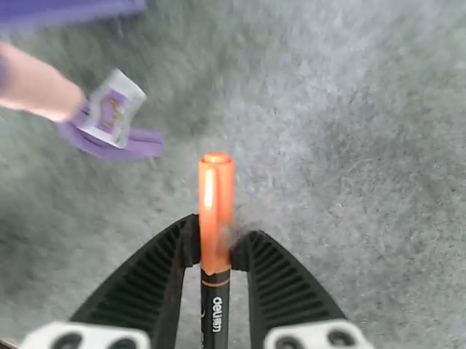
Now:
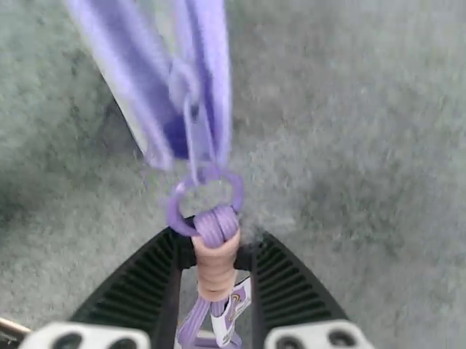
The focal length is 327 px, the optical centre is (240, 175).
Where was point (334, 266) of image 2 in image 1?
hidden
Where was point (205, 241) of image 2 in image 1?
moved
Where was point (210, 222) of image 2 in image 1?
moved
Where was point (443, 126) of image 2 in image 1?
out of view
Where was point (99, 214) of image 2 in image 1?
[105, 254]
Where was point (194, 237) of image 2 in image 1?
moved
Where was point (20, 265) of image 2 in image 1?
[24, 295]
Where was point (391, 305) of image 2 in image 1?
out of view
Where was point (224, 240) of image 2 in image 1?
moved
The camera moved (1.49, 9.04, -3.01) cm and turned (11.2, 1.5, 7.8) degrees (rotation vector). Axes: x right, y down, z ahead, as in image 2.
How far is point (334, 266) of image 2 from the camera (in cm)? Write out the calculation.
Same point in image 1: hidden, so can't triangulate
Estimated depth ≈ 27.6 cm
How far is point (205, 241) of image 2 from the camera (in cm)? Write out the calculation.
Same point in image 1: it moved, so can't triangulate
Estimated depth ≈ 10.3 cm
